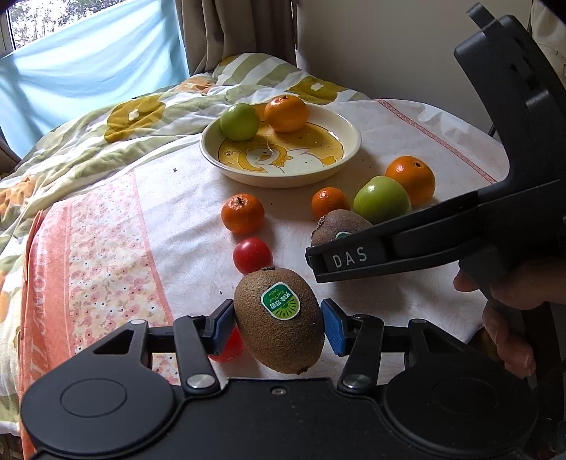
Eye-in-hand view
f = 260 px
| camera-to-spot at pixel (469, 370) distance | 5.5 cm |
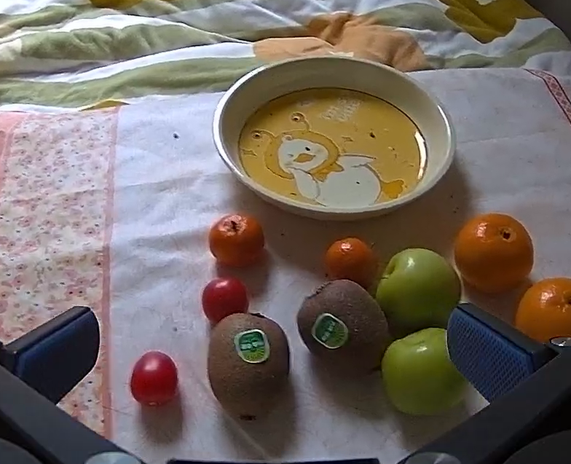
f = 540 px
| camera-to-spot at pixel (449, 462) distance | 6.5 cm |
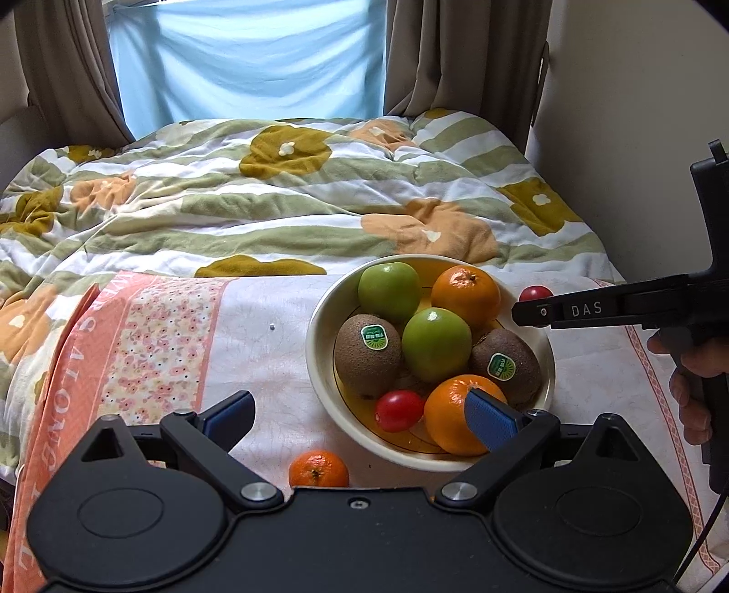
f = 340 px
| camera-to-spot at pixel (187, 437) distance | 8.1 cm |
